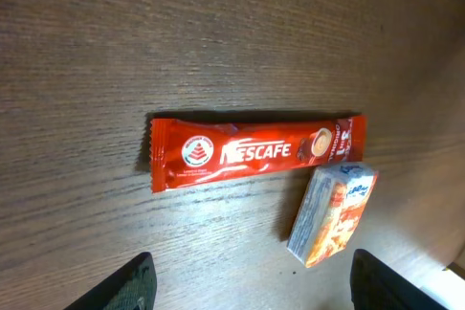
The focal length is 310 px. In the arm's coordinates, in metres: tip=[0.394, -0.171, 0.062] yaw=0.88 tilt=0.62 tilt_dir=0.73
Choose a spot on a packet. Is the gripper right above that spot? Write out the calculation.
Packet: at (202, 153)
Where the gripper would land: (171, 171)
Error right in the image ≈ 0.015 m
Error up in the image ≈ 0.005 m
Image right, in the arm's axes = (cos(yaw), sin(yaw)) = (cos(0.88), sin(0.88)) = (0.637, 0.771)
Image up, in the arm's axes = (-sin(yaw), cos(yaw)) = (-0.771, 0.637)
Move = error right × image right + error up × image up = 0.015 × (0.637, 0.771) + 0.005 × (-0.771, 0.637) = (0.006, 0.015) m
New position = tip + move = (0.394, -0.171) + (0.006, 0.015) = (0.400, -0.156) m
Distance to move = √(0.006² + 0.015²) = 0.016 m
Lined up (within 0.02 m)? 0.016 < 0.02, so yes
